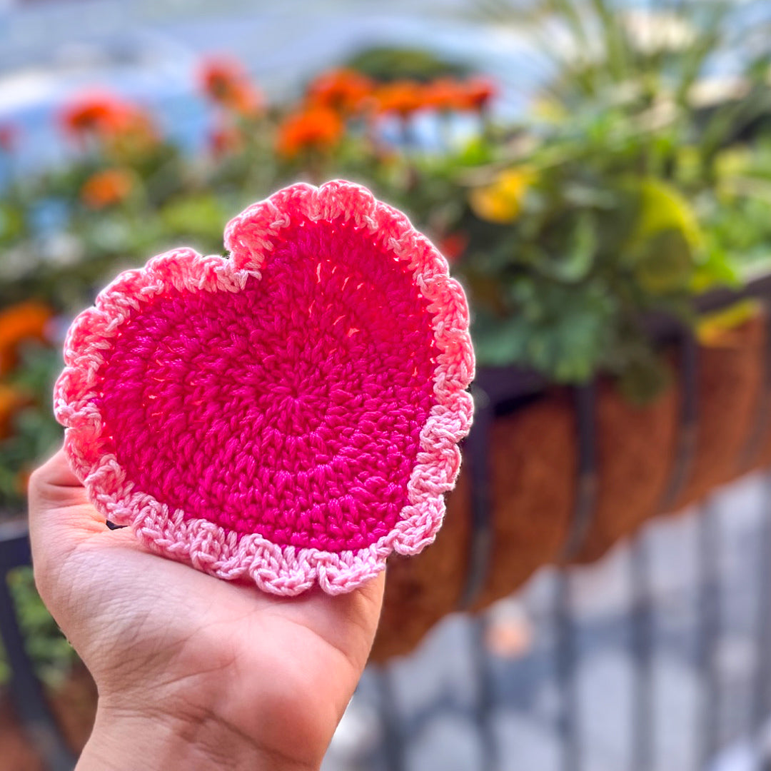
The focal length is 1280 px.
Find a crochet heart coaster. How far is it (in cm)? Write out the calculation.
Pixel: (276, 394)
Endpoints: (88, 490), (464, 298)
Size in pixels = √((464 − 88)² + (490 − 298)²) = 422 px
True size ≈ 11.3 cm
Distance = focal length × true size / size in pixels = 1280 × 11.3 / 422 = 34.3 cm
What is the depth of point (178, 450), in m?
0.345
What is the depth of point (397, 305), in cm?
34.3
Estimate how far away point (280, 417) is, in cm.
34.4
